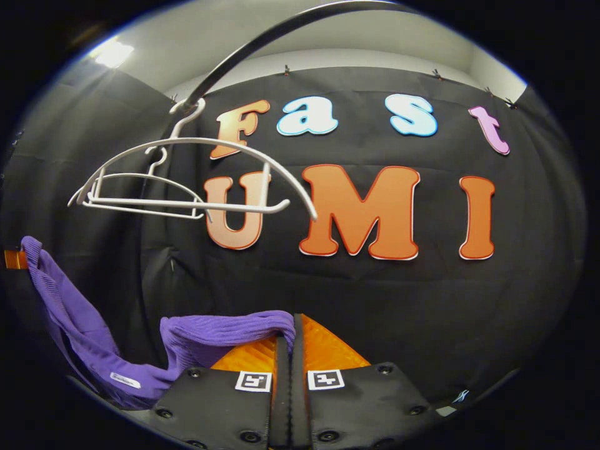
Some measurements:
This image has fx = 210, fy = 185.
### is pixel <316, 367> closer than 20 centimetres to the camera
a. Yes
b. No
a

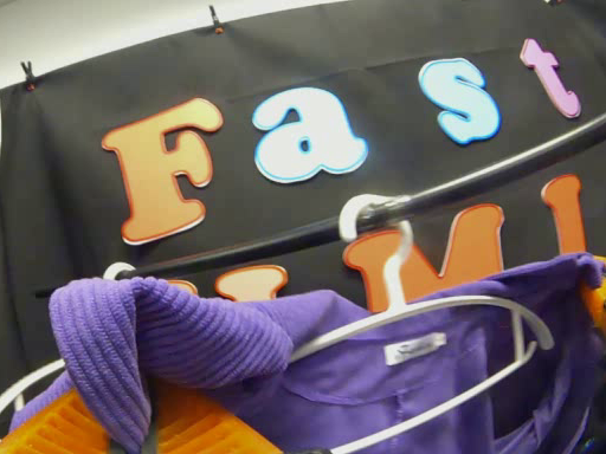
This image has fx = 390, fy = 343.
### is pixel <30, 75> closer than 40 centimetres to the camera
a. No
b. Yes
a

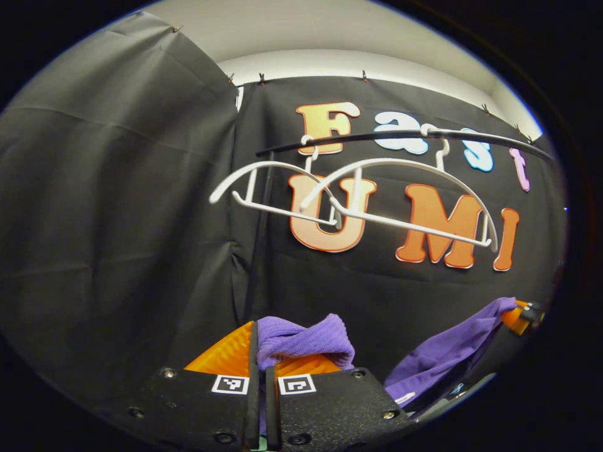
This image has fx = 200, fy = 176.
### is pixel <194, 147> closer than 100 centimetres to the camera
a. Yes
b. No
a

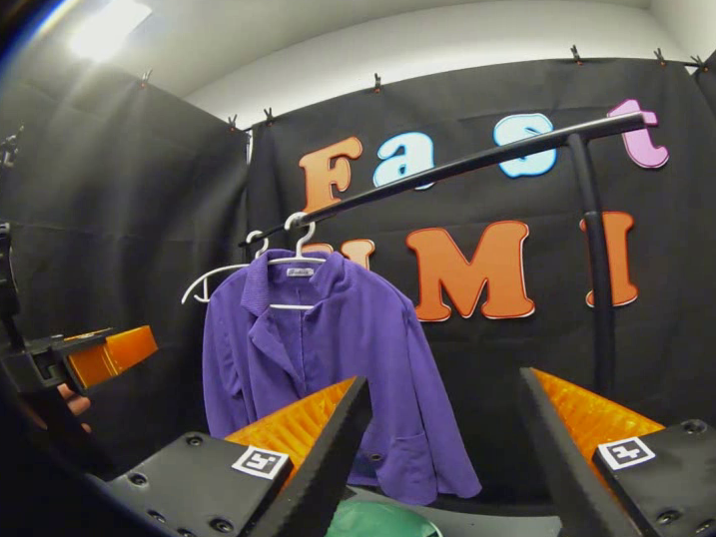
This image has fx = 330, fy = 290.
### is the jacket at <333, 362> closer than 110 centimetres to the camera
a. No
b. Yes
b

